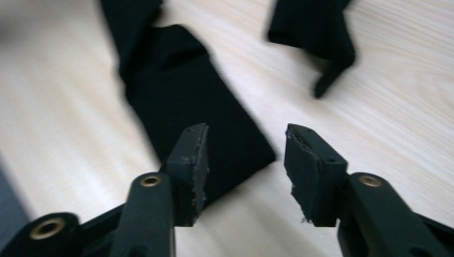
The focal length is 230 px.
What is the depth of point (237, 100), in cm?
17.4
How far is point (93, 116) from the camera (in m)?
0.18
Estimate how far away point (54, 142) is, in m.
0.17
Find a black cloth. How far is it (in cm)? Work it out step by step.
Location: (180, 96)
Endpoints: (137, 114), (211, 64)
Span in the image = sqrt((211 - 137)^2 + (114 - 64)^2) = 89 px
True span ≈ 7.0 cm
Distance from the camera = focal length * true span / span in the image = 230 * 7.0 / 89 = 18.1 cm
